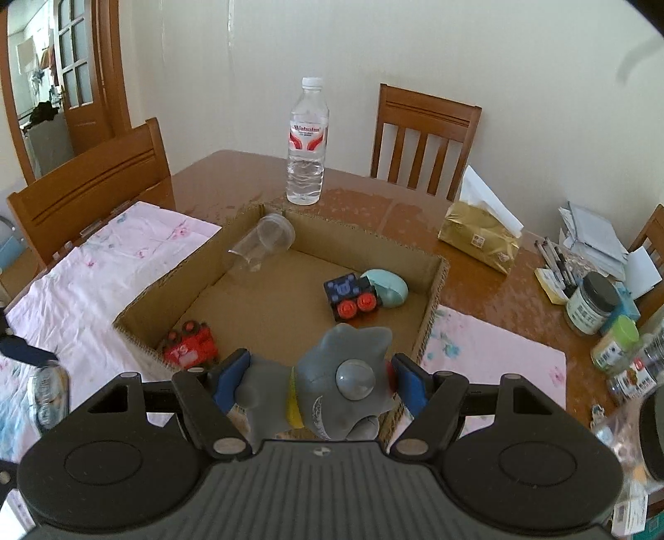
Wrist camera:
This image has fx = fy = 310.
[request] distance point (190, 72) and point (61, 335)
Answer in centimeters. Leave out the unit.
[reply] 157.3
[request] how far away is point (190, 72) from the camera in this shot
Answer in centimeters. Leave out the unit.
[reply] 125.7
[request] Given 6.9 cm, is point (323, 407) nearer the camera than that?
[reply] No.
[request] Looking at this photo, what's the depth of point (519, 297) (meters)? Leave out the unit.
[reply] 0.398
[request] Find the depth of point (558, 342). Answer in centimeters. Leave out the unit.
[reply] 33.7
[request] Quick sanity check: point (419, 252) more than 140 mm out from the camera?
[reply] Yes.
